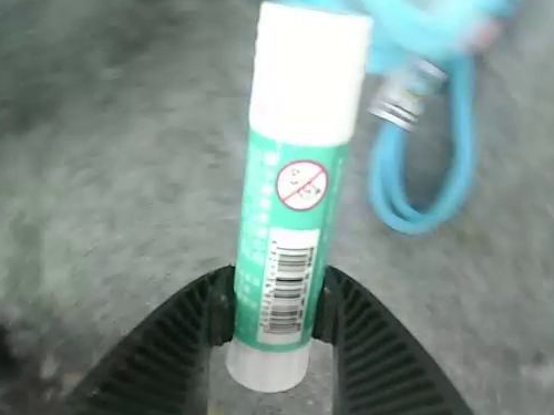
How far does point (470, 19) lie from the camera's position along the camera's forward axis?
21.0 centimetres

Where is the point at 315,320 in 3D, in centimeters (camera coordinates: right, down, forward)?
(1.0, 2.8, 12.5)

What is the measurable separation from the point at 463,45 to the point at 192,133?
0.12 m

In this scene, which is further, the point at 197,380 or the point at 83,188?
the point at 83,188

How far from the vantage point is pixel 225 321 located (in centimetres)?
11.7

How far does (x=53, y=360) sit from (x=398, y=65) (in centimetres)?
21.3

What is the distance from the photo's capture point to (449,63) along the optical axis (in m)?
0.22

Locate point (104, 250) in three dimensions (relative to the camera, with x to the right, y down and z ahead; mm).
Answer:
(-79, 20, 236)

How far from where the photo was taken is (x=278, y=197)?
104 millimetres

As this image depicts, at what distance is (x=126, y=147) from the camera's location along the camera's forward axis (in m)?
0.22

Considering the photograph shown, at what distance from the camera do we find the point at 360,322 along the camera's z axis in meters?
0.11

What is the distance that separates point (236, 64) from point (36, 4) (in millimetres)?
84

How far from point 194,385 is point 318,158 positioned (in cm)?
4.9

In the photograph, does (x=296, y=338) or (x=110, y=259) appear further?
(x=110, y=259)

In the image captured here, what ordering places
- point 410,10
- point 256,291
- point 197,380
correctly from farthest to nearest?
point 410,10 → point 256,291 → point 197,380

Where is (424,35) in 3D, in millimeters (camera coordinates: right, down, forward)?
(63, -74, 211)

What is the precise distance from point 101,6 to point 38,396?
7.37 inches

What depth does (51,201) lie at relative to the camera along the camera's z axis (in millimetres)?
230

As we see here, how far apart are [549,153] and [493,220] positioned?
0.130 ft

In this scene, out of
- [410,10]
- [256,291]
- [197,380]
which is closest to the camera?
[197,380]

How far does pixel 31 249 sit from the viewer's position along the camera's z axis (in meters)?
0.23

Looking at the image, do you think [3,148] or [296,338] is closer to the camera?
[296,338]

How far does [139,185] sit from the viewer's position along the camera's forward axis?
22.8 centimetres
